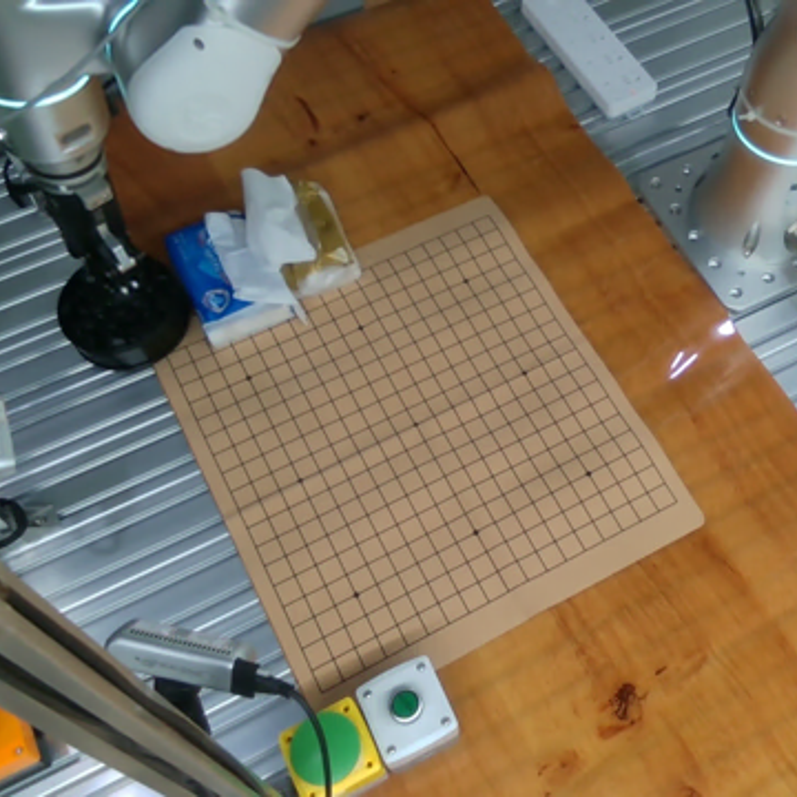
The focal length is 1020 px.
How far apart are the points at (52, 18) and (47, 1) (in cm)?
1.5
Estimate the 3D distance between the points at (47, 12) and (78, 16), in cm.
2.1
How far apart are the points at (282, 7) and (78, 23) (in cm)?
17.1
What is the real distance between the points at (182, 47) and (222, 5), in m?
0.044
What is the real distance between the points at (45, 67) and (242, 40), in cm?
19.0
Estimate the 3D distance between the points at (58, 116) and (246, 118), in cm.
18.3
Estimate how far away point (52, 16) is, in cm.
76.3
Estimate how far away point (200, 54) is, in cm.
73.2
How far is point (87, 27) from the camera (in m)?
0.773
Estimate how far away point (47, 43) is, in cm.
78.3
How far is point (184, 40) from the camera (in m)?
0.730
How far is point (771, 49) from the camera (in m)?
0.990
